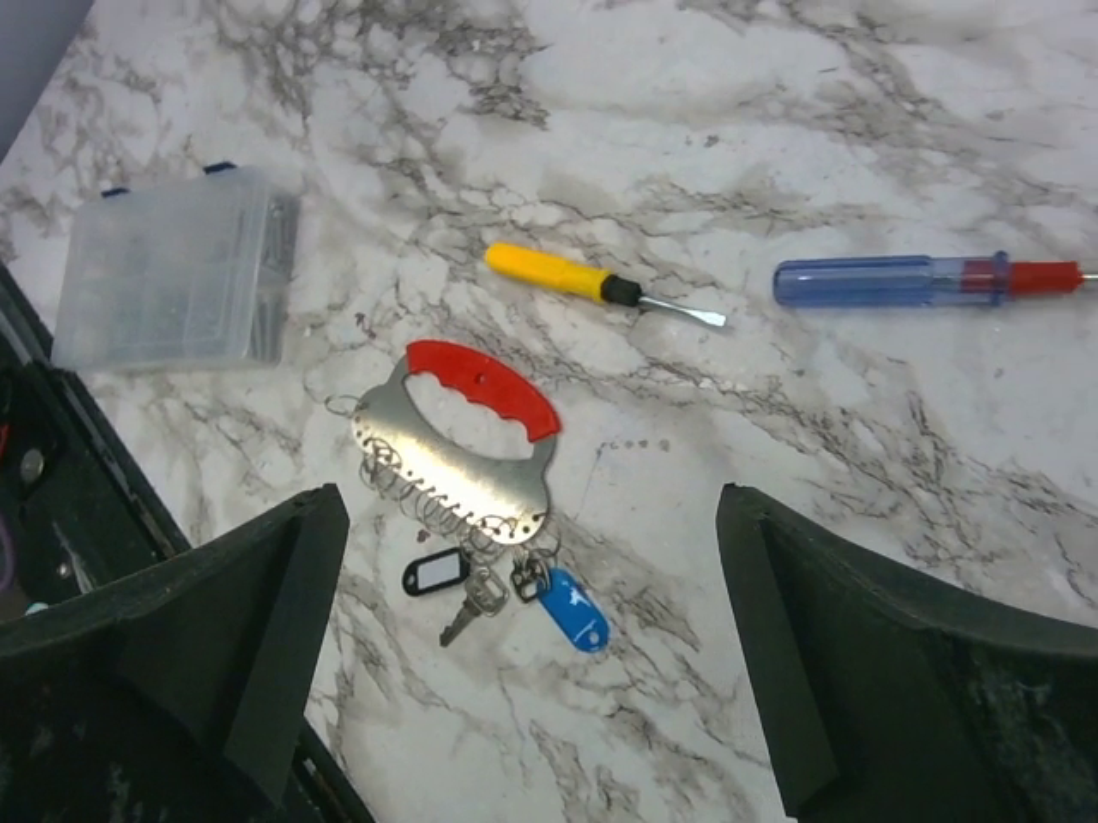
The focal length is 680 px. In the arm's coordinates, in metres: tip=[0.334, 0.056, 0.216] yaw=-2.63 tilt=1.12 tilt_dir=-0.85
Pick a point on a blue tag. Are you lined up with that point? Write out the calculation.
Blue tag: at (567, 600)
Spot straight below the gripper: (709, 532)
Offset right in the picture ≈ -0.077 m
Offset up in the picture ≈ -0.033 m
Picture right, in the arm's axes = (cos(yaw), sin(yaw)) = (cos(-2.63), sin(-2.63)) = (-0.872, -0.490)
Picture up, in the arm's axes = (-sin(yaw), cos(yaw)) = (0.490, -0.872)
Move = offset right × picture right + offset up × picture up = -0.077 × (-0.872, -0.490) + (-0.033) × (0.490, -0.872) = (0.051, 0.067) m
New position = tip + move = (0.334, 0.056) + (0.051, 0.067) = (0.385, 0.123) m
Distance to move = √(0.051² + 0.067²) = 0.084 m
Lined up (within 0.02 m)? 0.084 ≥ 0.02, so no
